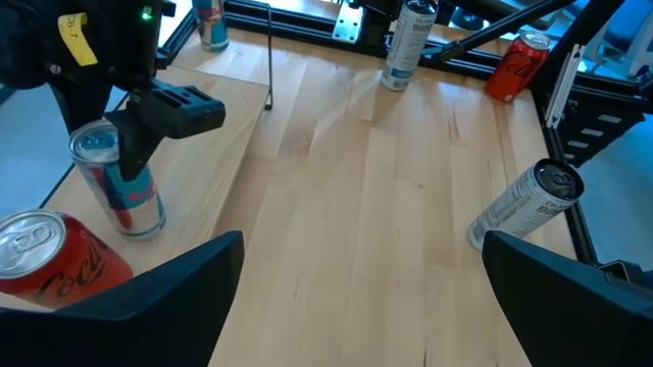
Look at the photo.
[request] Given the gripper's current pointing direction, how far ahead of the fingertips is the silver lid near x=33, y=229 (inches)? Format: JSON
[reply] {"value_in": 4.6}
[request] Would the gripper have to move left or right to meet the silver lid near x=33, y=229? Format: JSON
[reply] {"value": "left"}
